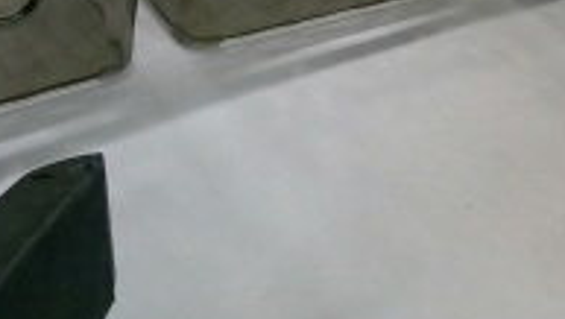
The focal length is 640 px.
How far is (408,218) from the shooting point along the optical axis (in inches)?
7.76

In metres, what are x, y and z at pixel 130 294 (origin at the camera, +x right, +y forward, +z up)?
(-0.037, 0.158, -0.033)

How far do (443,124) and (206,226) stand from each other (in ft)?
0.337

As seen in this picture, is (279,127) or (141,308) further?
(279,127)

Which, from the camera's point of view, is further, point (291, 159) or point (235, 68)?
point (235, 68)

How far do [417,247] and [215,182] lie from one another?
6.3cm

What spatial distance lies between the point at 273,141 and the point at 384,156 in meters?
0.039

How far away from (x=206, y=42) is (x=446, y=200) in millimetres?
102

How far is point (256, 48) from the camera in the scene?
0.237 metres

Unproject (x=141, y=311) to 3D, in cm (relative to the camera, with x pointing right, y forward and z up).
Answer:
(-3.4, 15.6, -3.7)

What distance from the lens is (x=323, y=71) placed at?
23.8cm

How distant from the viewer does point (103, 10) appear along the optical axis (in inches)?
7.35

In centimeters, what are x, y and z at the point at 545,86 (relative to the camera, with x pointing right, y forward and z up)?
(11.3, 26.7, 3.1)

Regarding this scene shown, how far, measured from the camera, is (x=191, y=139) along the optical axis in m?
0.199

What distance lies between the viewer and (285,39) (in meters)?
0.245

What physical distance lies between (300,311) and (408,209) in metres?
0.054

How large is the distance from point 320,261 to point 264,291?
0.020 metres

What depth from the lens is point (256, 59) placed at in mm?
233

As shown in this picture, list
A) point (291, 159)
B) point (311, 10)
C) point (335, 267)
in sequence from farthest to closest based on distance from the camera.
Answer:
point (311, 10), point (291, 159), point (335, 267)

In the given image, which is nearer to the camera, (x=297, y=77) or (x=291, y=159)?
(x=291, y=159)

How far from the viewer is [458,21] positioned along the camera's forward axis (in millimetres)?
286

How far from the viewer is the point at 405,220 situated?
196 millimetres

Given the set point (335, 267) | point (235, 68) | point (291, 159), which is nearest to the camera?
point (335, 267)
